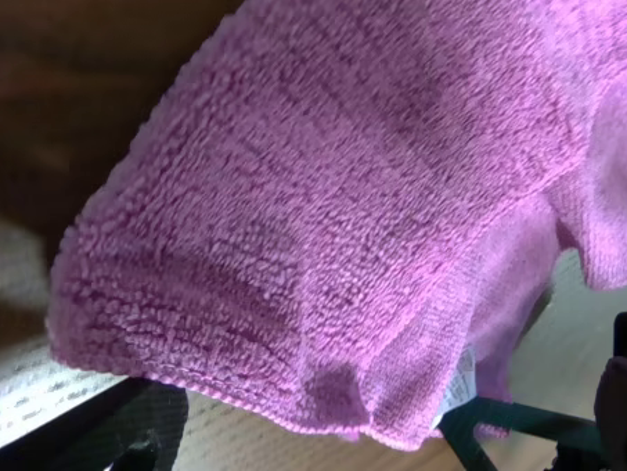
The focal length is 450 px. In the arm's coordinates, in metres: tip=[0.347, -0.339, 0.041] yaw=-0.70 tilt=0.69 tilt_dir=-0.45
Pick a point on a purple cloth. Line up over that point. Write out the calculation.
Purple cloth: at (421, 126)
Where the gripper would land: (305, 323)
Error right in the image: about 0.035 m
Error up in the image: about 0.049 m
Image right, in the arm's axes = (cos(yaw), sin(yaw)) = (cos(-0.70), sin(-0.70)) = (0.765, -0.644)
Image up, in the arm's axes = (-sin(yaw), cos(yaw)) = (0.644, 0.765)
Move = error right * image right + error up * image up = 0.035 * (0.765, -0.644) + 0.049 * (0.644, 0.765) = (0.058, 0.015) m
Goal = tip + move = (0.347, -0.339) + (0.058, 0.015) = (0.405, -0.324) m
Distance to move = sqrt(0.058^2 + 0.015^2) = 0.060 m
Lined up to begin with (within 0.02 m)? 0.060 >= 0.02, so no
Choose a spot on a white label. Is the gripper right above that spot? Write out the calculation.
White label: at (460, 392)
Where the gripper would land: (305, 323)
Error right in the image: about 0.068 m
Error up in the image: about -0.055 m
Image right, in the arm's axes = (cos(yaw), sin(yaw)) = (cos(-0.70), sin(-0.70)) = (0.765, -0.644)
Image up, in the arm's axes = (-sin(yaw), cos(yaw)) = (0.644, 0.765)
Move = error right * image right + error up * image up = 0.068 * (0.765, -0.644) + (-0.055) * (0.644, 0.765) = (0.017, -0.086) m
Goal = tip + move = (0.347, -0.339) + (0.017, -0.086) = (0.364, -0.425) m
Distance to move = sqrt(0.017^2 + (-0.086)^2) = 0.088 m
Lined up (within 0.02 m)? 0.088 >= 0.02, so no
